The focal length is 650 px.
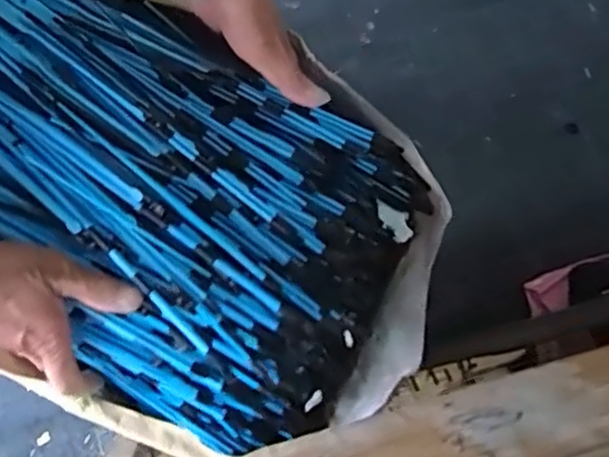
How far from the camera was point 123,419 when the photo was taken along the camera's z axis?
1.508 feet

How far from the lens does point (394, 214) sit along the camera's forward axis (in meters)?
0.514

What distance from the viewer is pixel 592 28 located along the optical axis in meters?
1.305

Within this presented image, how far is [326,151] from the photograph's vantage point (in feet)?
1.521

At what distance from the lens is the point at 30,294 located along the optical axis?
1.215ft

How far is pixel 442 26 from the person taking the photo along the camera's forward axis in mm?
1256

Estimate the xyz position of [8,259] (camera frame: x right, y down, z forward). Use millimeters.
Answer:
(-174, 17, 363)

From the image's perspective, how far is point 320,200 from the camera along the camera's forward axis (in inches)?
17.61

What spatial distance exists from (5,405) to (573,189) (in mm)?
1024

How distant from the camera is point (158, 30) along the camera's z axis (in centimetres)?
44.4

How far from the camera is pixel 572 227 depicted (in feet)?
3.950

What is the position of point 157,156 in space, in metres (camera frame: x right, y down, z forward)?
(-0.097, -0.048, 0.409)

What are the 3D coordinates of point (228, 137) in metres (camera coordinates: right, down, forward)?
(-0.055, -0.064, 0.438)

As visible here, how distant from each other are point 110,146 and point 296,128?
5.17 inches
